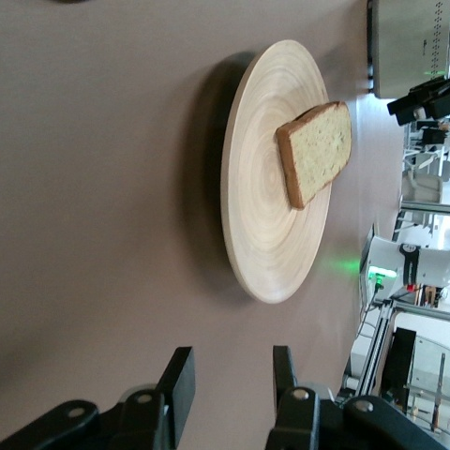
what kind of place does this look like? it looks like a robotics lab or workshop, with equipment in the background.
If I wanted my jaws lined up with the plate near (268, 187), how far would I slide sideways? Tell me briefly. Roughly 24 millimeters to the right.
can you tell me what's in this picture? a slice of bread sits on a round wooden plate on a plain brownish-grey surface, with black gripper fingers at the bottom and lab equipment off to the right.
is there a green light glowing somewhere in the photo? yes, there's a green glow on the equipment at the right side.
What is the up/down distance the TCP must travel in the tool frame to align with the plate near (268, 187)? Answer in a sentence. Go 88 millimeters up.
